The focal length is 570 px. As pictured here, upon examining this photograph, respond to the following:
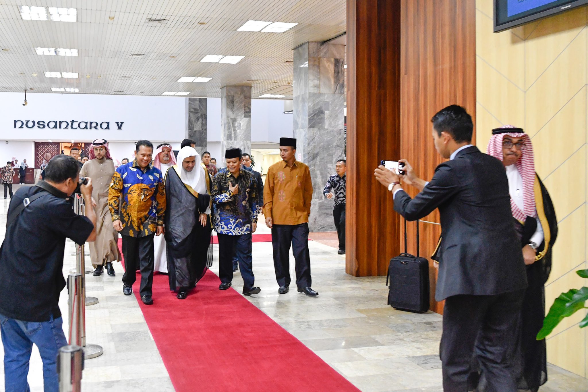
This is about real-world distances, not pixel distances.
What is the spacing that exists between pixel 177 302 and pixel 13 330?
122 inches

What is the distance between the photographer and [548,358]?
4039mm

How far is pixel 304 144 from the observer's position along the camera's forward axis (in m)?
12.0

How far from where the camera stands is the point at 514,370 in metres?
2.86

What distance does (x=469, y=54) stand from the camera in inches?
190

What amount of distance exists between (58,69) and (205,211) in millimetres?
11251

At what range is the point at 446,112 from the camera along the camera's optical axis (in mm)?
2656

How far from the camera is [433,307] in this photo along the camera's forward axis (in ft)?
18.3

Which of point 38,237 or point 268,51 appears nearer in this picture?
point 38,237

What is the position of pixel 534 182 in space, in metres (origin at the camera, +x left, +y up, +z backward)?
(-1.34, 0.07, -3.18)

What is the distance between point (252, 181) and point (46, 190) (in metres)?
3.57

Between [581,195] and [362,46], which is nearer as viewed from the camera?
[581,195]

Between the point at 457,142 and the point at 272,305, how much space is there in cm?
345

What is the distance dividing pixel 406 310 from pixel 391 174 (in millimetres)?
3031

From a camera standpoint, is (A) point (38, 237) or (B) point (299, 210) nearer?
(A) point (38, 237)

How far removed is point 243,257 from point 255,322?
1.16 metres

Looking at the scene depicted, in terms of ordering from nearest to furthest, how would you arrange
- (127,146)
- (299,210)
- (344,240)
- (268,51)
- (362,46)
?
(299,210) < (362,46) < (344,240) < (268,51) < (127,146)

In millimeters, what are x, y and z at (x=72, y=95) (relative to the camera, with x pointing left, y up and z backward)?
(11663, 5299, -30031)

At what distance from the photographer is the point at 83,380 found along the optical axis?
3.59m

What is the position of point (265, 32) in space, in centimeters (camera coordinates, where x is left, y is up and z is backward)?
(57, 321, -1118)

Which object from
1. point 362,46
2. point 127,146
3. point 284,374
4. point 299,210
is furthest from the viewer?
point 127,146

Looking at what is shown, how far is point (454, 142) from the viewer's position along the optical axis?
2.67 metres

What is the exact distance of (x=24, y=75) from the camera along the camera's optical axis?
16.3 m
